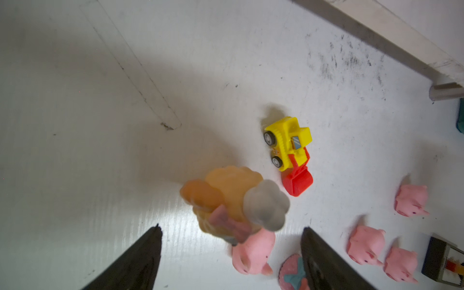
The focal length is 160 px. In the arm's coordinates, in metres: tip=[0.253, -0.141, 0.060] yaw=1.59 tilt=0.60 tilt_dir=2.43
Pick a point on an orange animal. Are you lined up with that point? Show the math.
Orange animal: pixel (226, 195)
Spot straight below the gripper: (208, 205)
Gap right in the image ≈ -0.006 m, after correcting for the viewing angle (in raw pixels, the point is right of the landing spot)
Gap up in the image ≈ 0.024 m
Image right, in the arm's axes = (cos(yaw), sin(yaw)) = (cos(1.59), sin(1.59)) = (-0.019, 1.000)
Image up, in the arm's axes = (-sin(yaw), cos(yaw)) = (-1.000, -0.019)
Move = gap right · image right + gap up · image up = -0.006 · (-0.019, 1.000) + 0.024 · (-1.000, -0.019) = (-0.024, -0.006) m
Target = tip + move = (0.253, -0.141) + (-0.024, -0.006) = (0.229, -0.147) m
Length of the move = √((-0.024)² + (-0.006)²) = 0.025 m
Lined up (within 0.02 m)? 0.025 ≥ 0.02, so no
